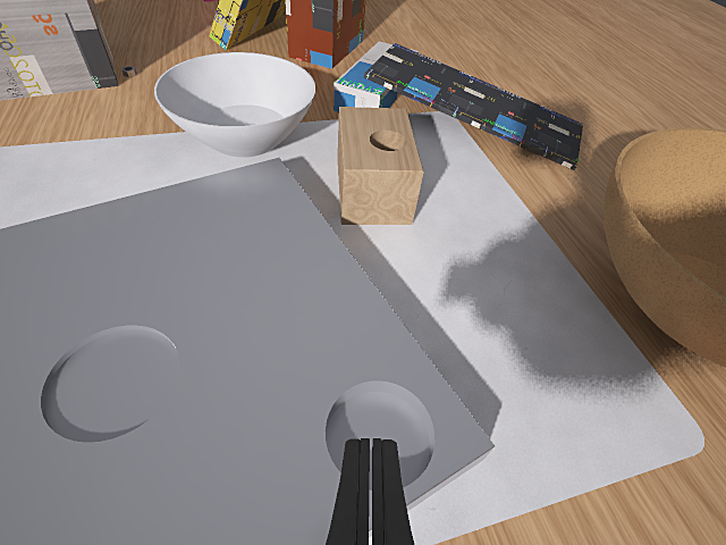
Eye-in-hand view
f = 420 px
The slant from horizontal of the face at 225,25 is 90°.
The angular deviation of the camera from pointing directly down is 41°.
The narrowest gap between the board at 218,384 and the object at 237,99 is 1.4cm.
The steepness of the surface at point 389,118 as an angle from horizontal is 0°.
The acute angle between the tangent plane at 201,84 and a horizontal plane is 57°.
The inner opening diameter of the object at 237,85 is 10.3cm.
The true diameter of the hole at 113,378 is 5.1cm.
